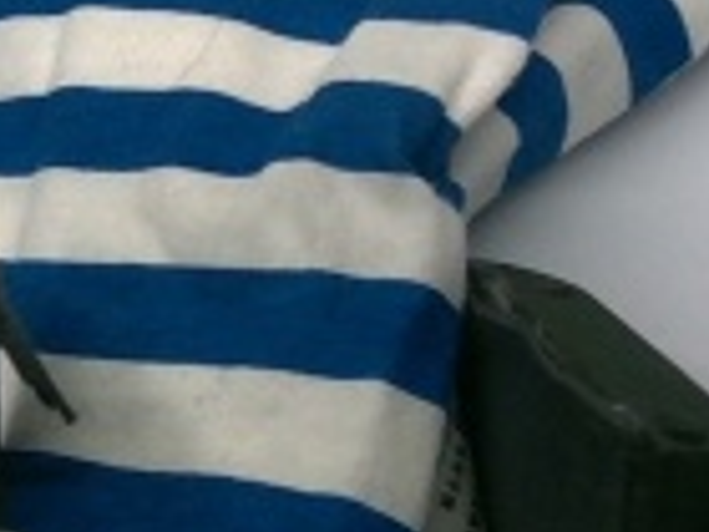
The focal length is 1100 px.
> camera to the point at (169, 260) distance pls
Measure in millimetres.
98 millimetres or so.
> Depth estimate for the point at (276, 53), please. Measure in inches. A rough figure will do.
4 inches, roughly.
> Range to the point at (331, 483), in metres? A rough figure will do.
0.09 metres, roughly.
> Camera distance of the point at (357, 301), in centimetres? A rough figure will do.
I'd say 9 centimetres.
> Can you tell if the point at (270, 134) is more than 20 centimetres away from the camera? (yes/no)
No
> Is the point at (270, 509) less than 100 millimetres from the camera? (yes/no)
Yes
